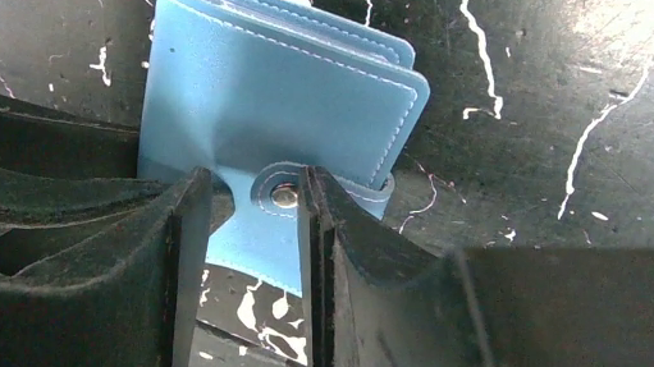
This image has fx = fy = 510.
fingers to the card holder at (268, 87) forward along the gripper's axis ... 1.1 centimeters
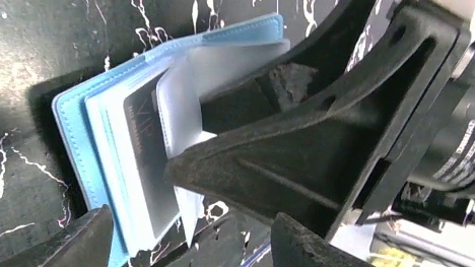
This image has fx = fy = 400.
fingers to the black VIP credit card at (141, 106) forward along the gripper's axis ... 5.7 centimeters
